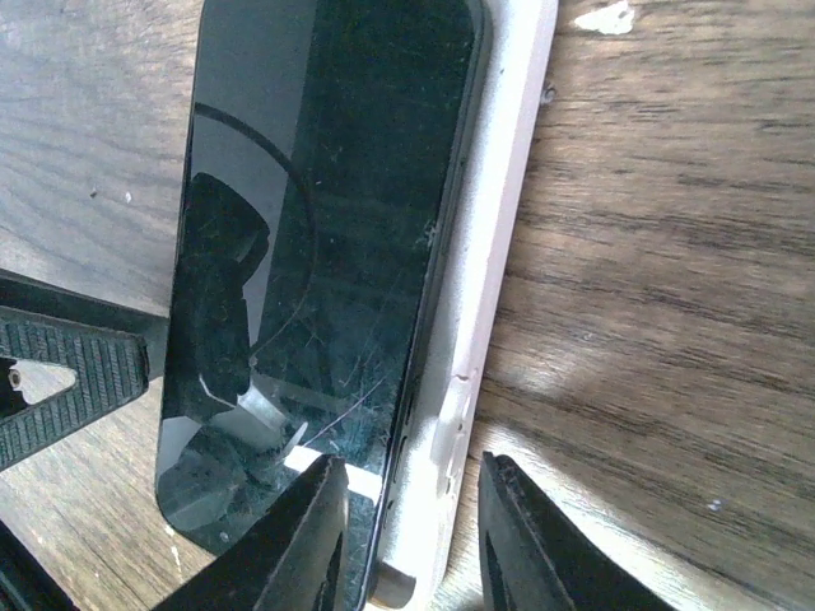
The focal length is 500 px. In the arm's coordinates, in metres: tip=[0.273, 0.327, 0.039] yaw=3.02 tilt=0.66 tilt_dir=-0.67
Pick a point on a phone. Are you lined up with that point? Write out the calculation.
Phone: pixel (335, 105)
Spot straight below the gripper: (439, 466)
Offset right in the image ≈ -0.021 m
Offset up in the image ≈ 0.074 m
Image right, in the arm's axes = (cos(yaw), sin(yaw)) = (cos(3.02), sin(3.02)) = (-0.993, 0.121)
Image up, in the arm's axes = (-sin(yaw), cos(yaw)) = (-0.121, -0.993)
Move = offset right × image right + offset up × image up = -0.021 × (-0.993, 0.121) + 0.074 × (-0.121, -0.993) = (0.012, -0.076) m
Target = tip + move = (0.273, 0.327) + (0.012, -0.076) = (0.285, 0.251) m
Distance to move = √(0.012² + (-0.076)²) = 0.077 m
Lined up (within 0.02 m)? 0.077 ≥ 0.02, so no
